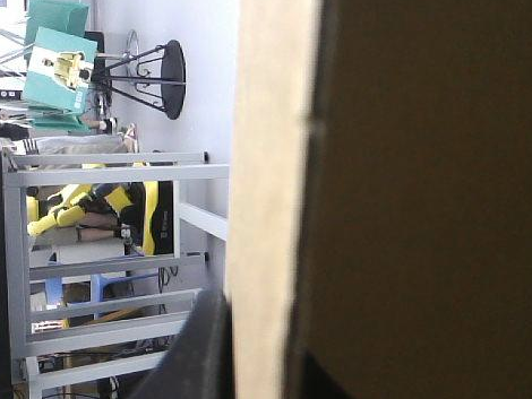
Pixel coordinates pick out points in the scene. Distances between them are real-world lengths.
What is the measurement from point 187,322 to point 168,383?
0.020 metres

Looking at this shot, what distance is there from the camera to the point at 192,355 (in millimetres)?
89

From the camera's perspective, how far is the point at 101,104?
4996mm

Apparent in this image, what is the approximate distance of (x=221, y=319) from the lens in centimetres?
10.2

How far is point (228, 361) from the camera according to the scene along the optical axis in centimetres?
9.8

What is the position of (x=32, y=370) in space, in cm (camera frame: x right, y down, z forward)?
(-98.6, 72.2, 234.4)

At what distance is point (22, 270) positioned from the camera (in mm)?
2091

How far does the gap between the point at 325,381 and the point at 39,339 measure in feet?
7.481

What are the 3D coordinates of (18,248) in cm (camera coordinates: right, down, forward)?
(-93.3, 18.8, 207.6)

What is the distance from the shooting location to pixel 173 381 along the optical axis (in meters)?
0.082

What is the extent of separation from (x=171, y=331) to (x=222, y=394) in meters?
2.215

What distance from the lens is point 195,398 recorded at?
0.077 metres

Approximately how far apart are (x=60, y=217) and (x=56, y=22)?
1720mm

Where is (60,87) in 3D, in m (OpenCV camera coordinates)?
(-1.619, -0.886, 4.319)

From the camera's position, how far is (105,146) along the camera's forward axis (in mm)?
4452

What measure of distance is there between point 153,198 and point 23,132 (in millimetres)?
1752

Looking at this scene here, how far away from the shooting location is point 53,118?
4.507 m
